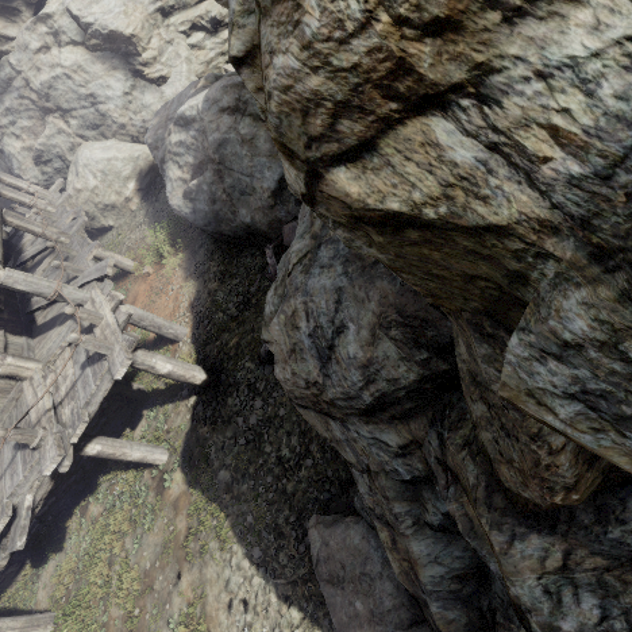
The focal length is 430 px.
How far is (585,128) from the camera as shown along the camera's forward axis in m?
0.98

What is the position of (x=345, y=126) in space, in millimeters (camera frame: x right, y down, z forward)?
(101, -644, 1403)

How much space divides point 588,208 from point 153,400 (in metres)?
12.5

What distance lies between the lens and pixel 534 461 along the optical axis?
2.51m

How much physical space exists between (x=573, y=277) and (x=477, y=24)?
29.1 inches

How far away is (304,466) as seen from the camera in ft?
27.4

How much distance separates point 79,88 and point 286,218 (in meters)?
12.2

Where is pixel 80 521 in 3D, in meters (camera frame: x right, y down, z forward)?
(-6.01, 5.25, 12.44)

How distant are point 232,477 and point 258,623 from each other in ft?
8.25

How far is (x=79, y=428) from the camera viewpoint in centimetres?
901

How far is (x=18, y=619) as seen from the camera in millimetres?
11145

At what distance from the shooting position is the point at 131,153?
16700 mm

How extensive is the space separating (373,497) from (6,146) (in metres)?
21.5

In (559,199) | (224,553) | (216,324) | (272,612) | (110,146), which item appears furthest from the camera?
(110,146)

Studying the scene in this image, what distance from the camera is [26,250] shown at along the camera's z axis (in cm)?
1707

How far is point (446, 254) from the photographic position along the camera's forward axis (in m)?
1.62

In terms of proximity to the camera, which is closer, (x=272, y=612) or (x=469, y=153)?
(x=469, y=153)

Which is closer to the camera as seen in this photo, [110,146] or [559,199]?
[559,199]

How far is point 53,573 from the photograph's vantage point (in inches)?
487

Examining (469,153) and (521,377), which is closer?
(469,153)

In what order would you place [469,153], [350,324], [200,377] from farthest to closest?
[200,377], [350,324], [469,153]

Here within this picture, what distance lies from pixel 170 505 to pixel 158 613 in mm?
1910

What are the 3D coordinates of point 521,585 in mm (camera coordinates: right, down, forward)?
(1386, 1781, 2923)
